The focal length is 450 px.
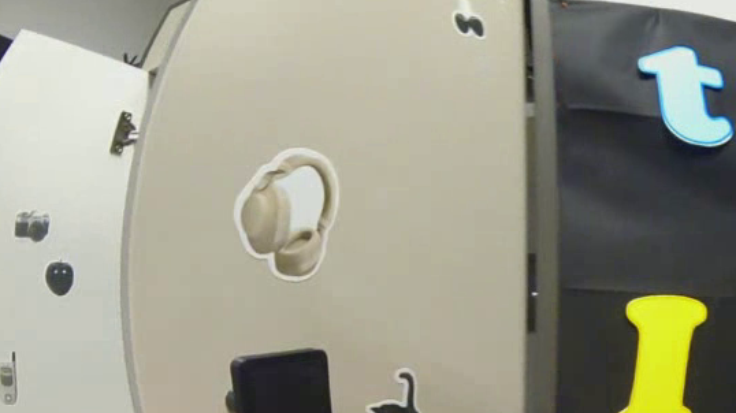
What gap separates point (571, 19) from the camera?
850 mm

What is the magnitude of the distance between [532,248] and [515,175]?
0.059 m

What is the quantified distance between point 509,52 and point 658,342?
63.8 centimetres

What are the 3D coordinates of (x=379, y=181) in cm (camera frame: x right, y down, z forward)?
(0.5, -1.4, 21.5)

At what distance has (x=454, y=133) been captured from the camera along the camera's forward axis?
25.5 cm

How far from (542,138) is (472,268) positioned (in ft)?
0.431

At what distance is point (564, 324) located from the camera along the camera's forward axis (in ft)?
2.182

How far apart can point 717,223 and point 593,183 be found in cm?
26.2

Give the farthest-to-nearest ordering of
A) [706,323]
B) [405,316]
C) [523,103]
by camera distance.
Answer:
[706,323], [523,103], [405,316]

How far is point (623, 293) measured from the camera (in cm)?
64.8

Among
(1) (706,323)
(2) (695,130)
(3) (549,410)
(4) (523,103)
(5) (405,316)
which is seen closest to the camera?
(5) (405,316)

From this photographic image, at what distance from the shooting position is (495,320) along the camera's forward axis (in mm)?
256

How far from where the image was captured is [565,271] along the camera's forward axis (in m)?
0.692

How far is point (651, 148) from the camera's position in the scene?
70.5cm

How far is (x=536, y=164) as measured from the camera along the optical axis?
0.299 meters

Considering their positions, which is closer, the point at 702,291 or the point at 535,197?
the point at 535,197

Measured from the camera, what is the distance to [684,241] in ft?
2.091

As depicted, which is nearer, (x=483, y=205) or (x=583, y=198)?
(x=483, y=205)

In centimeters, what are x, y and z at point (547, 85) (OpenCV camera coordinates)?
(13.2, -11.4, 31.4)

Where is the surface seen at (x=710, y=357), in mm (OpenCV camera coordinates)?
(606, 289, 559)

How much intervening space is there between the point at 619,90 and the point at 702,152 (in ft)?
0.724

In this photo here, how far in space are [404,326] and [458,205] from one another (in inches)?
3.38

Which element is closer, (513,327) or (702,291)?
(513,327)
